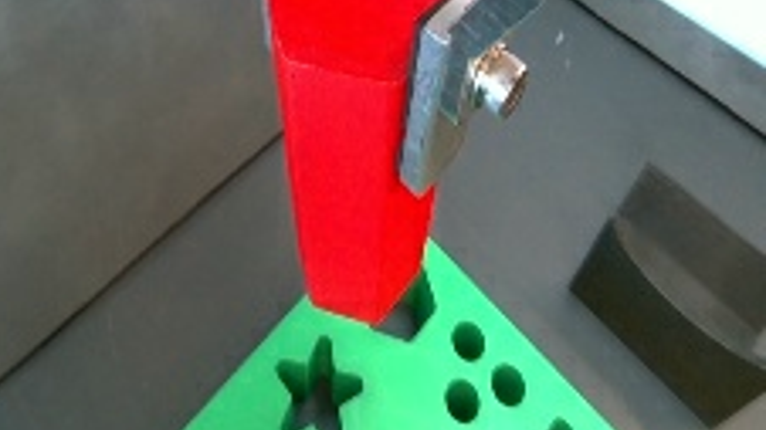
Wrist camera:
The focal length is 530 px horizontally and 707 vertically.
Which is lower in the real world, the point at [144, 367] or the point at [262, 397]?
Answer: point at [144, 367]
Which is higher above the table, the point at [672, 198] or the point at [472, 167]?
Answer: point at [672, 198]
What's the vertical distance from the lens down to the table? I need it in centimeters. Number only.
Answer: 36.3
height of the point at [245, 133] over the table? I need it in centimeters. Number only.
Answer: 2.2
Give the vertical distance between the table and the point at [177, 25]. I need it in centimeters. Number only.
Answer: 9.0
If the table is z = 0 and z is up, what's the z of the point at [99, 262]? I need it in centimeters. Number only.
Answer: 1.9
